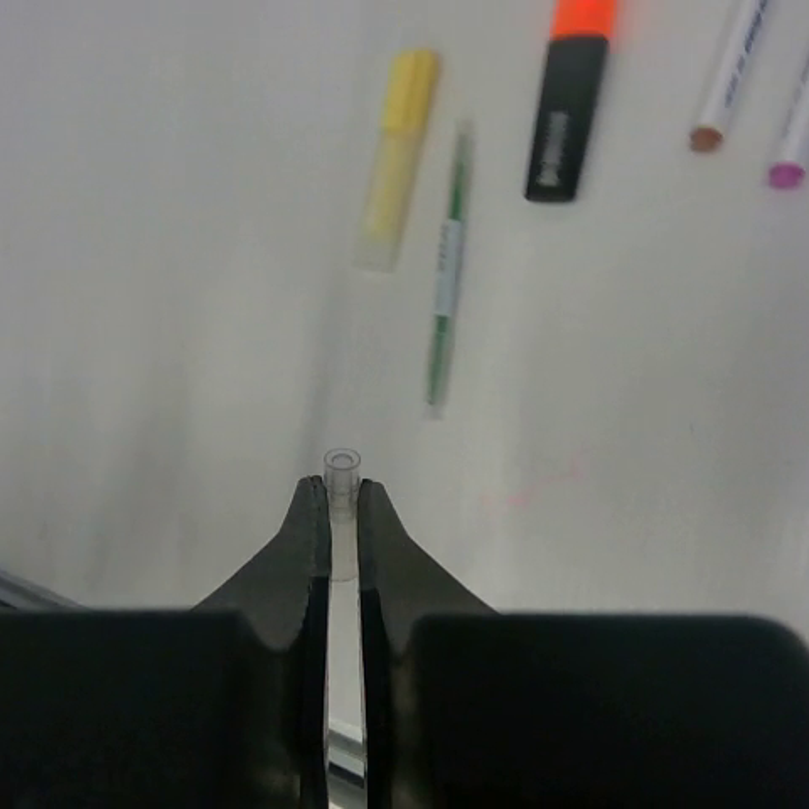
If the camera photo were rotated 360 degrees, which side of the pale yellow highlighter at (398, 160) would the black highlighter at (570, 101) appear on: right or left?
right
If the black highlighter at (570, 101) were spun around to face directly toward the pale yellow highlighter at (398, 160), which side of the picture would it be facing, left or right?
left
